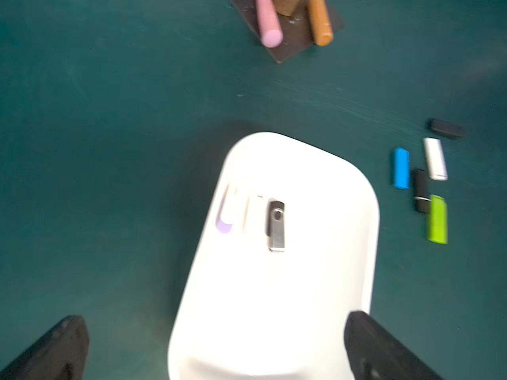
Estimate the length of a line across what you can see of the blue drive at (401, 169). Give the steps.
Actual span: about 5.0 cm
Edge pixels: (401, 148), (401, 188)
Apparent span = 188 - 148 = 40 px
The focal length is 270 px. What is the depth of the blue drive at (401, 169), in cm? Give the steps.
Distance = focal length * actual span / apparent span = 270 * 5.0 / 40 = 33.8 cm
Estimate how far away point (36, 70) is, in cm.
31.0
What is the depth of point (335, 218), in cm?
31.6
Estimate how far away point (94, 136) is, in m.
0.301
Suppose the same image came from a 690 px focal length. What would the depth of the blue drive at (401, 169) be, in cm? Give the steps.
Distance = focal length * actual span / apparent span = 690 * 5.0 / 40 = 86.2 cm
